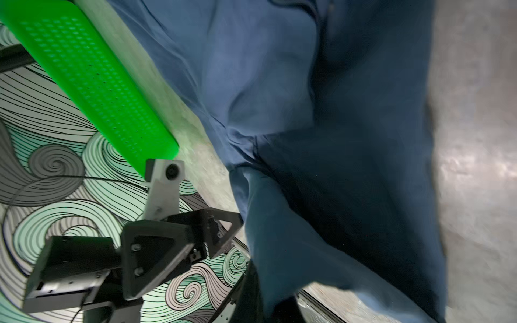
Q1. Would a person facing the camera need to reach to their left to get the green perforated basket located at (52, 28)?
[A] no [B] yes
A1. [A] no

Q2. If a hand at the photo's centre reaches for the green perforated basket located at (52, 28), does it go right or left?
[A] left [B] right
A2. [A] left

